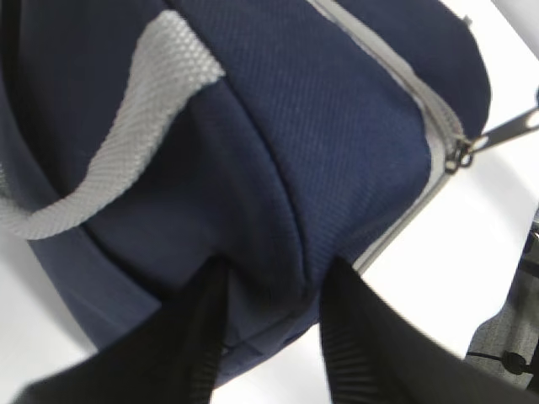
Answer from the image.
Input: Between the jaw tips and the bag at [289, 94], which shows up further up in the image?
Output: the bag at [289, 94]
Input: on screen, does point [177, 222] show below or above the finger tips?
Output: above
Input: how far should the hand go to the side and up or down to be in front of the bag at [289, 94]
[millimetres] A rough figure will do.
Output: right: 2 mm, up: 58 mm
